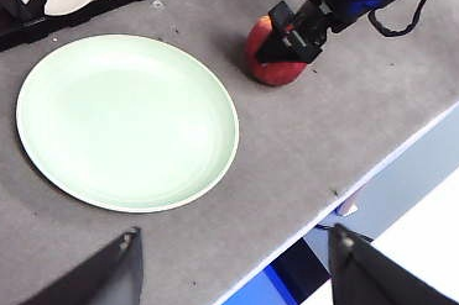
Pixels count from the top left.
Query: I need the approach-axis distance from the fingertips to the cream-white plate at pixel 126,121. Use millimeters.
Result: Approximately 386 millimeters.
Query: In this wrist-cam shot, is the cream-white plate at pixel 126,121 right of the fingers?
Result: no
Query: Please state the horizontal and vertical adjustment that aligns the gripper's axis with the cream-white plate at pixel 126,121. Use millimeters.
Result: Left: 104 millimeters / down: 105 millimeters.
